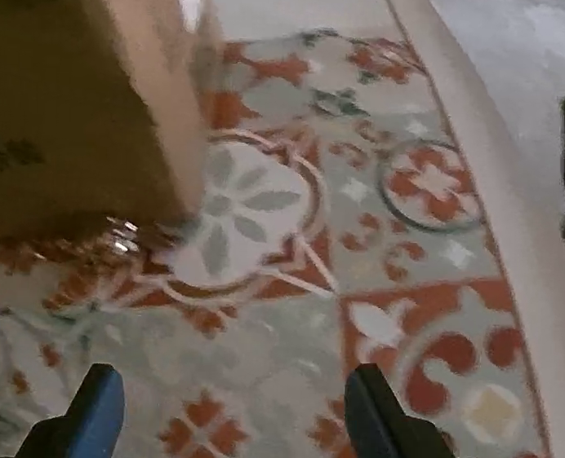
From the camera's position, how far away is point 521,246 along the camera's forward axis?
0.571 feet

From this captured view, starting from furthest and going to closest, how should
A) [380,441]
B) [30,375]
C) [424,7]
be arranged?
[424,7] → [30,375] → [380,441]

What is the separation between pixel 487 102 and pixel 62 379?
224 millimetres

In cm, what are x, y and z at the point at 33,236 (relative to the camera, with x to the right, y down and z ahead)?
(-11.1, 0.3, 20.6)

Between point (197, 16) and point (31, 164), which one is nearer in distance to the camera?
point (31, 164)

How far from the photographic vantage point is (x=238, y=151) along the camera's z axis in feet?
0.750

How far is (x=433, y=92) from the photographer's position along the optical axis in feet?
0.785

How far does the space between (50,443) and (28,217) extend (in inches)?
5.46

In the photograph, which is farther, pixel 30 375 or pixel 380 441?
pixel 30 375

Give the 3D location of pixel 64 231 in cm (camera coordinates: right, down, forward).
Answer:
(-9.2, 0.1, 20.1)

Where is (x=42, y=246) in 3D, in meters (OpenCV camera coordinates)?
(-0.106, 0.008, 0.207)

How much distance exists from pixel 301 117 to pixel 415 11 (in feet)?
0.430

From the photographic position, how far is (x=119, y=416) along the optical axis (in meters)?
0.108

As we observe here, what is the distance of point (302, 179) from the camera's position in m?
0.211

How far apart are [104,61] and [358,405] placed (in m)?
0.116

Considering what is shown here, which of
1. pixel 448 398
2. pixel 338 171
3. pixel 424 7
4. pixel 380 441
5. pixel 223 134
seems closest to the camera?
pixel 380 441

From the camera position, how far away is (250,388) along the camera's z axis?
0.155 m

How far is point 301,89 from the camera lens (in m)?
0.255

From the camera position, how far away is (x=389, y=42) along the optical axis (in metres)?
0.274

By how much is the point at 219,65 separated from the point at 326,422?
0.646 ft

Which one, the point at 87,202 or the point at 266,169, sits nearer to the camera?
the point at 87,202

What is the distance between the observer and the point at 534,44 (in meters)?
1.537

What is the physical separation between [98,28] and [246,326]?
10.7 cm
